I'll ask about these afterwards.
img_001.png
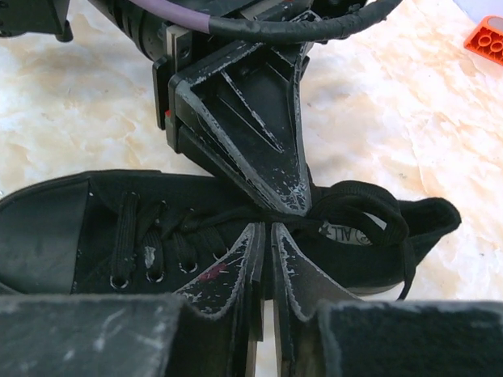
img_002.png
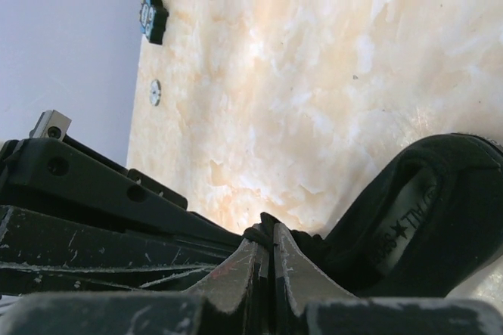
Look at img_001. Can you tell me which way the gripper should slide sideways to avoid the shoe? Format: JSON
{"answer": "right"}

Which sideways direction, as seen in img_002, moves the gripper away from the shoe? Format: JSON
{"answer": "left"}

